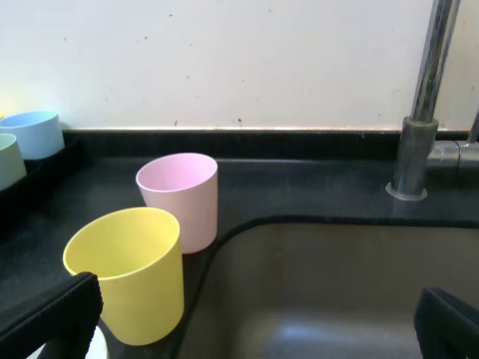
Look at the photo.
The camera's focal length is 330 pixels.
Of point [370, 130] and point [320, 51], point [370, 130] is lower.
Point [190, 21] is 19.3 centimeters above the countertop.
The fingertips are 15.0 centimeters off the countertop.
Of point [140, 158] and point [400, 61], point [140, 158] is lower.
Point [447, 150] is 6.1 centimeters above the countertop.
